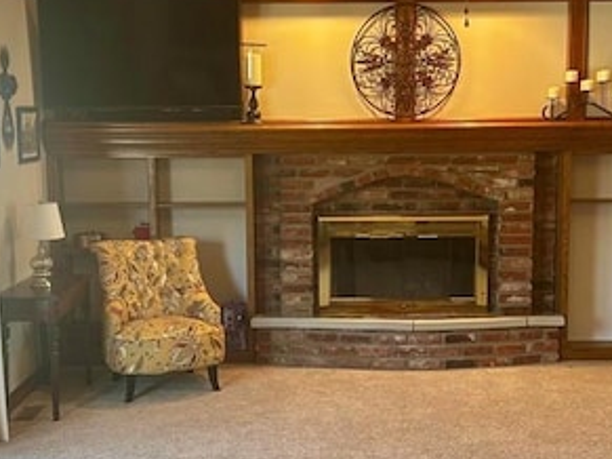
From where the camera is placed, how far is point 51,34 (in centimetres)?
627

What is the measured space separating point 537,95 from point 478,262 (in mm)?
1197

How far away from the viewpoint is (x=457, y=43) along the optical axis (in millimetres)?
6461

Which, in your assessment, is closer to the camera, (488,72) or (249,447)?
(249,447)

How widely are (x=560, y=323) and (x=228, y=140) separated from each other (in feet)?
8.17

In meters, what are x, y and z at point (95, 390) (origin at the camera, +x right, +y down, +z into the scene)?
(-1.26, 0.97, 5.83)

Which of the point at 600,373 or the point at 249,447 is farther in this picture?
the point at 600,373

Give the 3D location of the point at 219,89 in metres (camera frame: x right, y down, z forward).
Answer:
(-0.56, -0.91, 6.30)

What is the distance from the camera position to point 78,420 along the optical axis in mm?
5265

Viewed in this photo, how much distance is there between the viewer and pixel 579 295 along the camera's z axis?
655 centimetres

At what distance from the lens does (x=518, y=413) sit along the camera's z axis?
5240 millimetres

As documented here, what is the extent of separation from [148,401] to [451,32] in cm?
311

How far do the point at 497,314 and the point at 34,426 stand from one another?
3.01 meters

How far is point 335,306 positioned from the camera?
259 inches

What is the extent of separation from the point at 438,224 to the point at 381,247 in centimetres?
43

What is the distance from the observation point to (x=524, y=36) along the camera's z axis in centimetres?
646

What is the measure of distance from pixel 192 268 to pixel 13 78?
1563mm

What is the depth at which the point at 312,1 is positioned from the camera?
6.44 m

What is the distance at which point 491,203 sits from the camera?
6.42 m

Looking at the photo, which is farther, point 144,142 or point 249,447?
point 144,142

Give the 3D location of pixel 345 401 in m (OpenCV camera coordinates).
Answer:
(0.23, 0.99, 5.54)
